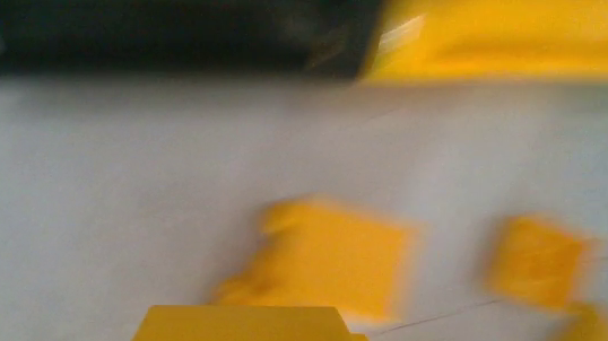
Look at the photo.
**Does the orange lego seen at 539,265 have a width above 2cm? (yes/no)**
yes

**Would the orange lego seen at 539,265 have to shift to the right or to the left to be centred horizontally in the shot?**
left

